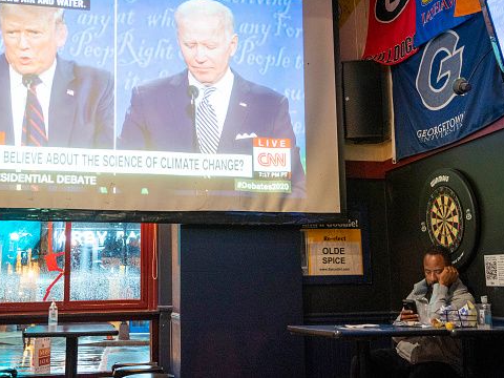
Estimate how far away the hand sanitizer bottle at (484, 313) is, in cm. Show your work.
Edge pixels: (483, 295), (485, 327)
Actual size ≈ 18.0 cm
Size in the image = √((485 − 483)² + (327 − 295)²) = 32 px
Focal length ≈ 650 px
Distance = focal length × actual size / size in the image = 650 × 18.0 / 32 = 365.6 cm
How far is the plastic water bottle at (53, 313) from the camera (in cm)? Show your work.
Edge pixels: (53, 301), (52, 325)
Actual size ≈ 20.6 cm
Size in the image = √((53 − 52)² + (325 − 301)²) = 24 px
Distance = focal length × actual size / size in the image = 650 × 20.6 / 24 = 557.9 cm
